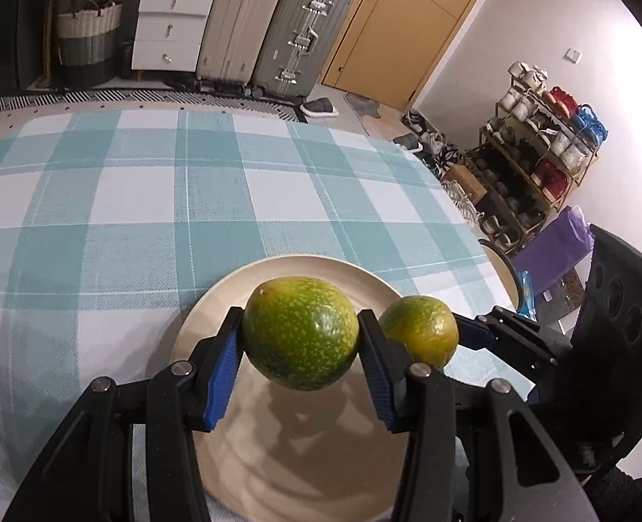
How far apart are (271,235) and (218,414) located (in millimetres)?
186

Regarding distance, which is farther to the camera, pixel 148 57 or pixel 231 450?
pixel 148 57

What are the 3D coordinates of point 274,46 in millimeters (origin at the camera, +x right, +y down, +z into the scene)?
(-207, -1037, 1068)

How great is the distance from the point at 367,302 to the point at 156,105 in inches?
50.72

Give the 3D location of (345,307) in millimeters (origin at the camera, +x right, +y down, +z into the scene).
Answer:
(10, 18, 111)

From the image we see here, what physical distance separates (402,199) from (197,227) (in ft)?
0.895

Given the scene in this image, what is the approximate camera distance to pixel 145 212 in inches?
7.95

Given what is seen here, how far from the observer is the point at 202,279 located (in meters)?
0.196

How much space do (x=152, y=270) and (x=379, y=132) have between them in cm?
175.3

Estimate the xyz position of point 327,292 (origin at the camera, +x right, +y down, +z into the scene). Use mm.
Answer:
(3, 12, 110)

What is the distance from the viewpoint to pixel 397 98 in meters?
2.089

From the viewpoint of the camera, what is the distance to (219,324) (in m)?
0.170

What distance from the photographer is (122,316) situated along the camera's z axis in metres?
0.153

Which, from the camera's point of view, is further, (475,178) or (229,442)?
(475,178)

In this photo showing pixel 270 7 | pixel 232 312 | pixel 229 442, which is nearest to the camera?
pixel 232 312

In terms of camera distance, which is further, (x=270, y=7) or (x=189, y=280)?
(x=270, y=7)

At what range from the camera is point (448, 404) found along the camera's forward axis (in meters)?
0.067

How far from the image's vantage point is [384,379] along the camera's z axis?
0.277ft

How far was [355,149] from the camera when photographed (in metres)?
0.402

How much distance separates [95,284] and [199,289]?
8.0 cm

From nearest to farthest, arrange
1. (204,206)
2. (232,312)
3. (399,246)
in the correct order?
(232,312), (204,206), (399,246)

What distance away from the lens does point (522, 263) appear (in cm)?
130.3

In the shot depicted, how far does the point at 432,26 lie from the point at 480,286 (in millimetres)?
2265
